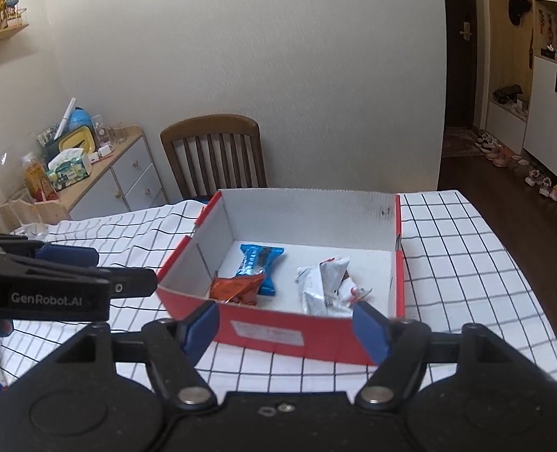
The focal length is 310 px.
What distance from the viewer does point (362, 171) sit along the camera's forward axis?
4.241 feet

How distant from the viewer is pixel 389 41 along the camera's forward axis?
947 mm

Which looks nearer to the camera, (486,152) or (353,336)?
(353,336)

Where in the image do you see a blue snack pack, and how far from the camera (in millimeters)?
(259, 263), 442 millimeters

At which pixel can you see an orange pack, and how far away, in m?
(236,289), 0.380 m

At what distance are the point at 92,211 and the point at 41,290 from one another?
35.43 inches

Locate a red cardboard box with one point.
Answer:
[273,331]

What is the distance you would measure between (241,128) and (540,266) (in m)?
1.643

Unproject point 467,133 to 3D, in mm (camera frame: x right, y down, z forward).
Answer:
(1798, -901, 2473)

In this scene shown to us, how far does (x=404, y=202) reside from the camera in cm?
56.3

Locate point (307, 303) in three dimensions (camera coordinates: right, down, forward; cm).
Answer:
(3.0, 8.0, 31.4)

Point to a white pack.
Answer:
(327, 283)

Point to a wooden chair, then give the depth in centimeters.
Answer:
(214, 150), 124.5 centimeters

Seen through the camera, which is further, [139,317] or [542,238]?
[542,238]

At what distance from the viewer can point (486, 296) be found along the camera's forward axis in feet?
1.182

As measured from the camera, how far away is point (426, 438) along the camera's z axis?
0.040 m

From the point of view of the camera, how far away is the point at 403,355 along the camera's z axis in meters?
0.071

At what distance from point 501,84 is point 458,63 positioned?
0.462 meters

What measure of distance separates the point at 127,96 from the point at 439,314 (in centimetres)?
130.9

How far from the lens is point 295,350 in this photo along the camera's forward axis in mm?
335

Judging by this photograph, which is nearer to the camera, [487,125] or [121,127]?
[121,127]

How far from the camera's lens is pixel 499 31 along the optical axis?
70.84 inches

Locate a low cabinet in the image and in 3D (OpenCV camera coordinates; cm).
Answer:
(107, 176), at (-59.2, -17.6, 94.4)
